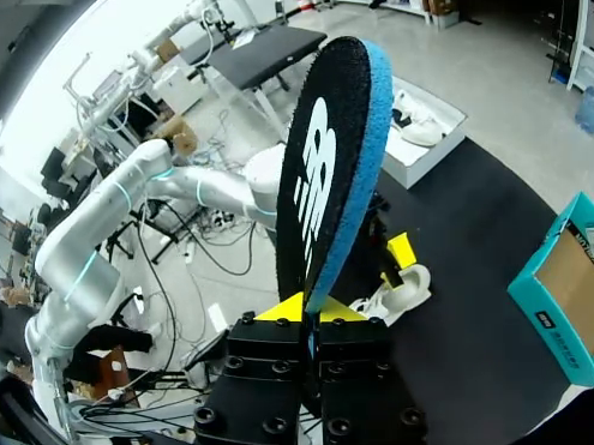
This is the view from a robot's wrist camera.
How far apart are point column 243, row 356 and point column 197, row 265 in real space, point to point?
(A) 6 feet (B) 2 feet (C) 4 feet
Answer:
A
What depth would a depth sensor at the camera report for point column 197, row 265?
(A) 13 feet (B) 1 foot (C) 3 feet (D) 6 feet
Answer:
D
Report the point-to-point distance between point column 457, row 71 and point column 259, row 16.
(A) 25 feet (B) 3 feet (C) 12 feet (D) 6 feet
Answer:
C
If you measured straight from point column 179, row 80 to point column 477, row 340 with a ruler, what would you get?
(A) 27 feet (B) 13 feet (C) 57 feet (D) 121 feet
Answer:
B
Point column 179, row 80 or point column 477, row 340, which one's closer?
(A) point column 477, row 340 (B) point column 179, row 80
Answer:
A
